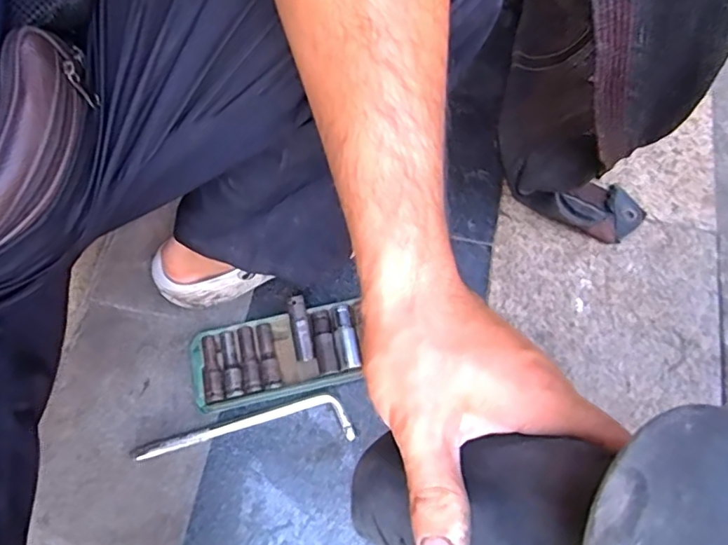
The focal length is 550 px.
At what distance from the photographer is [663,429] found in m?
0.183

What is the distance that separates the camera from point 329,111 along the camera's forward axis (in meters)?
0.268

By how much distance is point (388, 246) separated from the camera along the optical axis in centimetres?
25.3

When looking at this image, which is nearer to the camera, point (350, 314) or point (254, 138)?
point (254, 138)

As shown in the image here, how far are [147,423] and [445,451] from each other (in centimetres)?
52.2

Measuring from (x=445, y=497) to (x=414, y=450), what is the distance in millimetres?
22

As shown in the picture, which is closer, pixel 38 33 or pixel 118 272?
pixel 38 33

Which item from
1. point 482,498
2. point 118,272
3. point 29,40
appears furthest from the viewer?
point 118,272

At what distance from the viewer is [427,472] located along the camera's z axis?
22.8cm

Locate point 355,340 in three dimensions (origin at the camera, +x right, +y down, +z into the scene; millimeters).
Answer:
(-10, 83, 667)

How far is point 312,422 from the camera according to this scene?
0.656 meters

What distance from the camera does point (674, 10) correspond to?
0.412 meters

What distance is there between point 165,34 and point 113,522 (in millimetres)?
520

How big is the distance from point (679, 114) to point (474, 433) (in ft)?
1.480

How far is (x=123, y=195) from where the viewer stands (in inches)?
17.00

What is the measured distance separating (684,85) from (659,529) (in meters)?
0.451

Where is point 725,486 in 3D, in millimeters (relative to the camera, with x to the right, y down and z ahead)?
(107, 63, 163)

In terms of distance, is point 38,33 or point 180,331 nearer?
point 38,33

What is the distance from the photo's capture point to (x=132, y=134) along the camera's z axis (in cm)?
39.8

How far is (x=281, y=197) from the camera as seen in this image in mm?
544

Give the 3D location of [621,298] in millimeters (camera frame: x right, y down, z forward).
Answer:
(340, 35, 726)

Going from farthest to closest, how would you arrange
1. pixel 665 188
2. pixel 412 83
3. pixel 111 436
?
pixel 665 188 → pixel 111 436 → pixel 412 83

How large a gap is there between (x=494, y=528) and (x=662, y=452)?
77 mm
